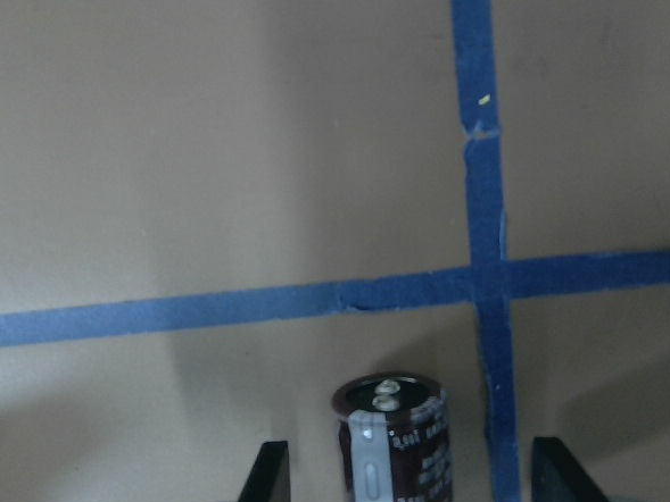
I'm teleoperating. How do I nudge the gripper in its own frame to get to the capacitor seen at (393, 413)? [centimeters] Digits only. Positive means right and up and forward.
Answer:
[-0.6, 2.7, -3.0]
